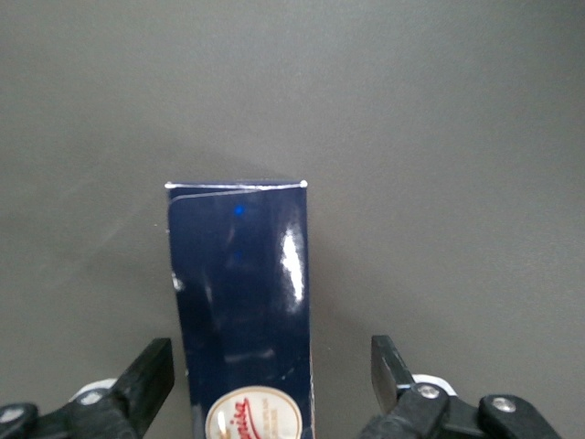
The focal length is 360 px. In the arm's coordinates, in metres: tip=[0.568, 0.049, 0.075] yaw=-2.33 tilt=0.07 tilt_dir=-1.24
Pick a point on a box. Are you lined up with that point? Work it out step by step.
Box: at (239, 275)
Spot straight below the gripper: (268, 337)
Gap right in the picture ~ -0.007 m
Gap up in the picture ~ 0.040 m
Picture right, in the arm's axes = (cos(yaw), sin(yaw)) = (cos(-2.33), sin(-2.33)) = (-0.688, -0.725)
Picture up, in the arm's axes = (-sin(yaw), cos(yaw)) = (0.725, -0.688)
Move = gap right * picture right + gap up * picture up = -0.007 * (-0.688, -0.725) + 0.040 * (0.725, -0.688) = (0.034, -0.022) m
Target = tip + move = (0.568, 0.049) + (0.034, -0.022) = (0.602, 0.027) m
Length of the move = sqrt(0.034**2 + (-0.022)**2) = 0.040 m
Lined up (within 0.02 m)? 0.040 >= 0.02, so no
